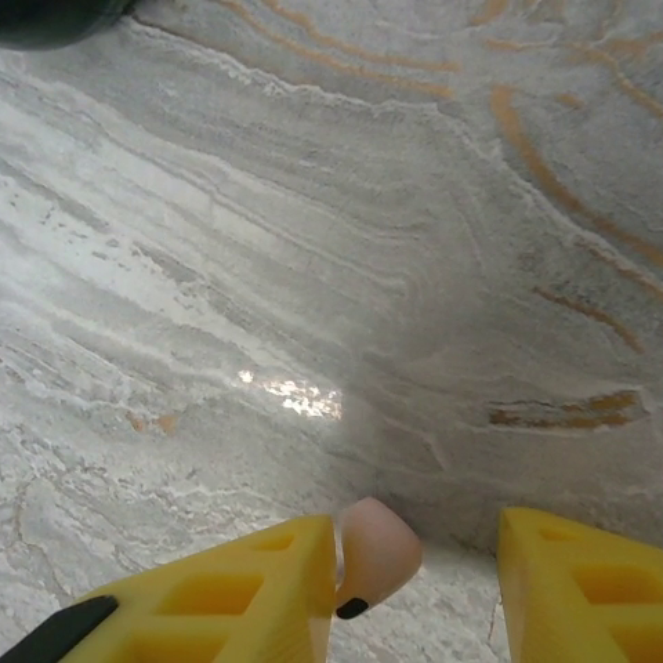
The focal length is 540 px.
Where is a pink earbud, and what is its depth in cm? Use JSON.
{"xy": [376, 554], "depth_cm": 9.2}
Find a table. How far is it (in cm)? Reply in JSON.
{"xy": [546, 276], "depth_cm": 8.2}
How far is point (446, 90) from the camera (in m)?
0.079
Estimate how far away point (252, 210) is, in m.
0.092
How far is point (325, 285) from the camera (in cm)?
9.2
